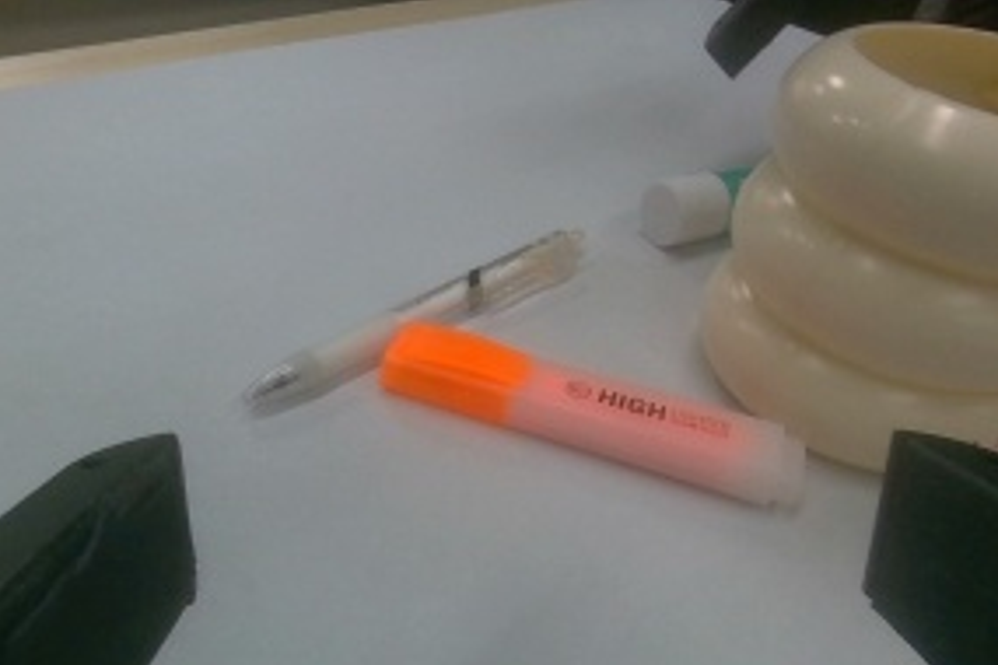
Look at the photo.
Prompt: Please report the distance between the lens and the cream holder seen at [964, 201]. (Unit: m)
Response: 0.164m

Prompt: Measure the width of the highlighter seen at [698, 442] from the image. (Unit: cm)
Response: 2.0cm

